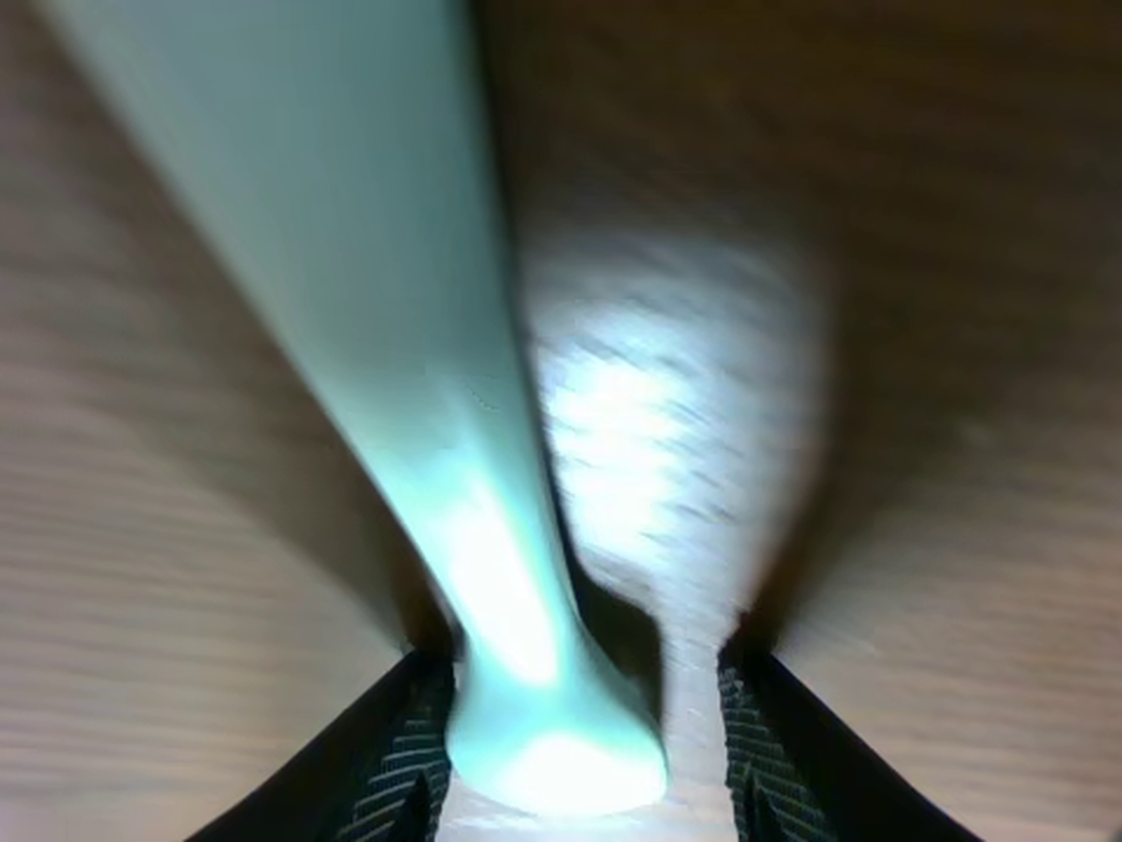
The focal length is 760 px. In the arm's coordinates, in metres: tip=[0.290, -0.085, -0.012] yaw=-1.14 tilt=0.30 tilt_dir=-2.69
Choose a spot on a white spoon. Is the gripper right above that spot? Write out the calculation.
White spoon: pixel (298, 104)
Spot straight below the gripper: (572, 690)
Gap right in the image ≈ -0.017 m
Gap up in the image ≈ 0.073 m
Image right, in the arm's axes = (cos(yaw), sin(yaw)) = (cos(-1.14), sin(-1.14)) = (0.418, -0.909)
Image up, in the arm's axes = (-sin(yaw), cos(yaw)) = (0.909, 0.418)
Move = gap right × image right + gap up × image up = -0.017 × (0.418, -0.909) + 0.073 × (0.909, 0.418) = (0.059, 0.046) m
Target = tip + move = (0.290, -0.085) + (0.059, 0.046) = (0.349, -0.039) m
Distance to move = √(0.059² + 0.046²) = 0.075 m
Lined up (within 0.02 m)? 0.075 ≥ 0.02, so no
